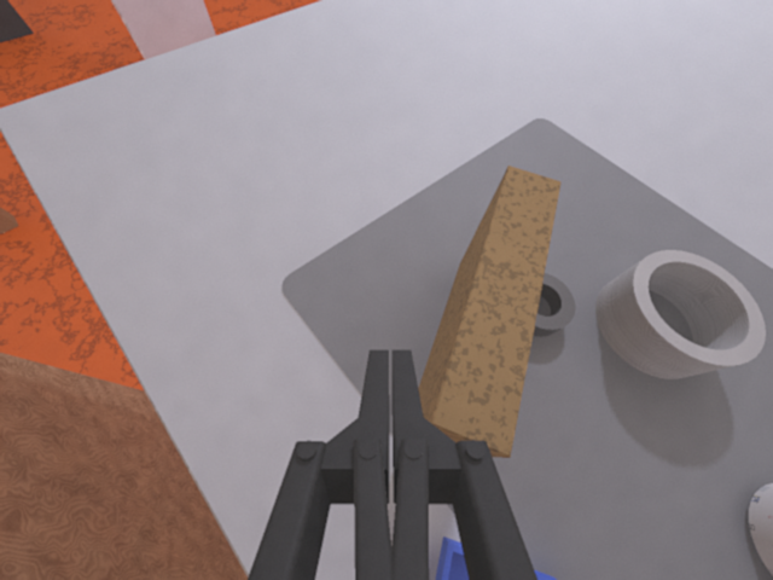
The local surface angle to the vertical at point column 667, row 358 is 0°.
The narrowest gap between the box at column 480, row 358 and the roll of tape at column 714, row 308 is 0.097 m.
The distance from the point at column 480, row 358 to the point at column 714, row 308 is 0.271 m.
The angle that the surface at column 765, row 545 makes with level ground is 90°.
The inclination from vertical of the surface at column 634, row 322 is 0°.
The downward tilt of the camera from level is 63°.
